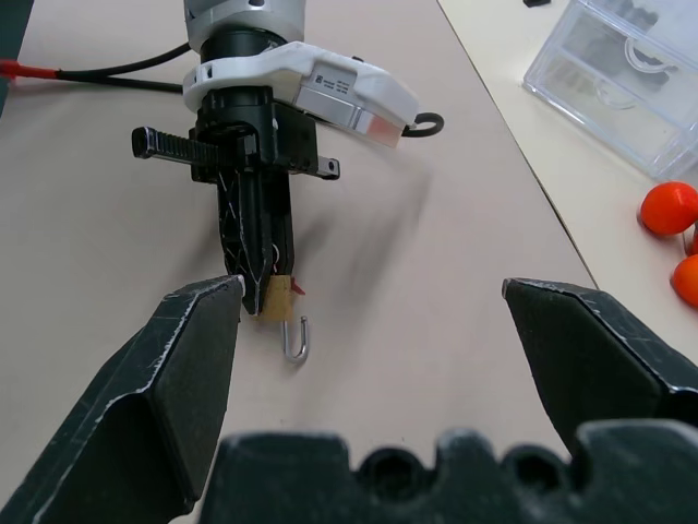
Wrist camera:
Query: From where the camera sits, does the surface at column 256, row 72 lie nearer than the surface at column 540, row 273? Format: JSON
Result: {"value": true}
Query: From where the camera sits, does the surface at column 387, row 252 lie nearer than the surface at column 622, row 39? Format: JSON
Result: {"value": true}
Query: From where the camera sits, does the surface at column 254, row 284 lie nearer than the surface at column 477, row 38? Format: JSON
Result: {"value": true}
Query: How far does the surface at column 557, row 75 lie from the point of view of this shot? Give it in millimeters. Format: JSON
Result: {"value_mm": 405}
